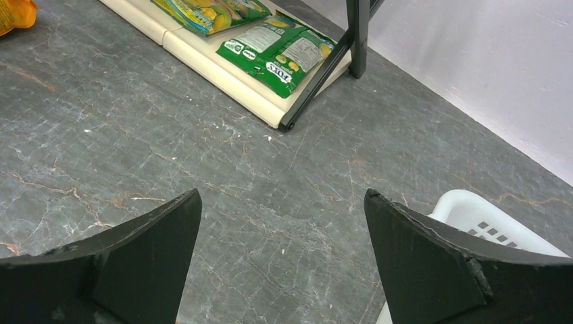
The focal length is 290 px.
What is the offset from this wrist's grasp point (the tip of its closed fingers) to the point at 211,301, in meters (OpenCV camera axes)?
(-0.067, 0.113, 0.122)

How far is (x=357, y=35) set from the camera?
354 millimetres

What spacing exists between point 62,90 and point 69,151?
3.96 inches

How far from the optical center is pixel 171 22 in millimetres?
459

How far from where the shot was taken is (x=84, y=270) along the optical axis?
6.3cm

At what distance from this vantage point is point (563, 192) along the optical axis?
0.505 m

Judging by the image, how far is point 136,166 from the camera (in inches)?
13.03

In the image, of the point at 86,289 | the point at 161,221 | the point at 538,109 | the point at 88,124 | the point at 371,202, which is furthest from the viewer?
the point at 538,109

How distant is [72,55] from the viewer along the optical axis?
40.3cm

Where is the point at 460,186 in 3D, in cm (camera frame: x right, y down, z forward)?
(27.0, 3.6, 44.7)

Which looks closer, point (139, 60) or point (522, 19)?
point (139, 60)

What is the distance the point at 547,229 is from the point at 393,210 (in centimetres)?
49.6

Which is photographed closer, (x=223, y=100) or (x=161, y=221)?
(x=161, y=221)

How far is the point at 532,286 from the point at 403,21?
652mm

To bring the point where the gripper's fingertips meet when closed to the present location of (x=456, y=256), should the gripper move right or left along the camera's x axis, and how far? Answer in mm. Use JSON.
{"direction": "right", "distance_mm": 43}

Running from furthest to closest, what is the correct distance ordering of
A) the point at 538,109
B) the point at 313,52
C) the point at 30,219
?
the point at 538,109
the point at 313,52
the point at 30,219

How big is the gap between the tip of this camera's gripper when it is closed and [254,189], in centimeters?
20.7

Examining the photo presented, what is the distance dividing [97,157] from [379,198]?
32.1cm

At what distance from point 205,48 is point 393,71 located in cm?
37.6

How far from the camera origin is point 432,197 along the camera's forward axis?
418 millimetres

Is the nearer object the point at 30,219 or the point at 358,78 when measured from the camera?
the point at 30,219

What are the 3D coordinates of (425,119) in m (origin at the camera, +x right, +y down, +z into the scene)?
(0.253, -0.078, 0.524)

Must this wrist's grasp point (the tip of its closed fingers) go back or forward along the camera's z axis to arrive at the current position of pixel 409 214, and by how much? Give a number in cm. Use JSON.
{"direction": "back", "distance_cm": 4.4}

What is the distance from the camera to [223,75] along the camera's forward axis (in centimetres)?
41.8

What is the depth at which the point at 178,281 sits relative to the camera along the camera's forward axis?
11.7 centimetres

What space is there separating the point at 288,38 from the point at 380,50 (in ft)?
0.868

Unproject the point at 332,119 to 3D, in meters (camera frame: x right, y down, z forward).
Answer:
(0.075, -0.068, 0.461)
